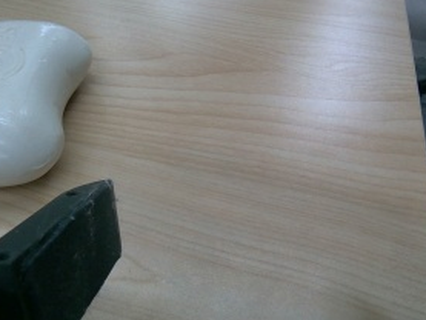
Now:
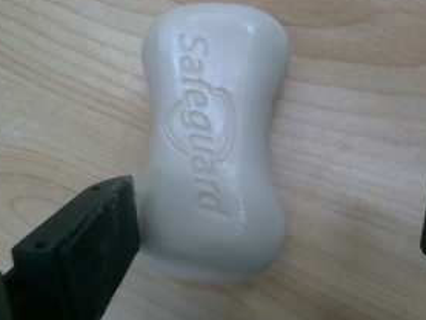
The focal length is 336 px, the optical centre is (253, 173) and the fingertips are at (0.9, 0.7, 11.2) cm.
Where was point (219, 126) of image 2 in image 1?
[9, 65]
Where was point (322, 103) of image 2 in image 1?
[124, 96]
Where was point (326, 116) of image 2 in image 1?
[126, 102]
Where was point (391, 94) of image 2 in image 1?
[177, 89]
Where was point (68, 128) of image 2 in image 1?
out of view
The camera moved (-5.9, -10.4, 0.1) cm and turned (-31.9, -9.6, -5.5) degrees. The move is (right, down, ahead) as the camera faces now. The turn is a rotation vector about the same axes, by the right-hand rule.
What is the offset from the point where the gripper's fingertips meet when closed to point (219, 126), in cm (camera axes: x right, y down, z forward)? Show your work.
In image 1: (9, 65)
Lens distortion: small
Without the rotation = (9, 65) rotated by (31.9, 9.6, 5.5) degrees = (26, -219)
Parallax in y = -219 - 126 = -345 px
Pixels from centre = -219 - 173 = -392 px
Depth = (focal length * move down - pixels from centre * move ahead) / parallax = (336 * (-10.4) - (-392) * 0.1) / (-345) = (-3494.4 - (-39.2)) / (-345) = -3455.2 / (-345) = 10.0 cm
Right of the camera = (x - centre x) * depth / focal length = (219 - 253) * 10.0 / 336 = -1.0 cm
Down from the camera = (y - centre y) * depth / focal length = (126 - 173) * 10.0 / 336 = -1.4 cm
Offset = (right, down, depth) - fingertips = (-1.0, -1.4, 10.0) - (0.9, 0.7, 11.2) = (-1.9, -2.1, -1.2) cm
Would the fingertips close on that exact spot? no
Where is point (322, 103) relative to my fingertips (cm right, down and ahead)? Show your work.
In image 1: (124, 96)
Lens distortion: small
Without the rotation = (124, 96) rotated by (31.9, 9.6, 5.5) degrees = (173, -162)
Parallax in y = -162 - 103 = -265 px
Pixels from centre = -162 - 173 = -335 px
Depth = (focal length * move down - pixels from centre * move ahead) / parallax = (336 * (-10.4) - (-335) * 0.1) / (-265) = (-3494.4 - (-33.5)) / (-265) = -3460.9 / (-265) = 13.1 cm
Right of the camera = (x - centre x) * depth / focal length = (322 - 253) * 13.1 / 336 = 2.7 cm
Down from the camera = (y - centre y) * depth / focal length = (103 - 173) * 13.1 / 336 = -2.7 cm
Offset = (right, down, depth) - fingertips = (2.7, -2.7, 13.1) - (0.9, 0.7, 11.2) = (1.8, -3.4, 1.9) cm
Would the fingertips close on that exact spot? no
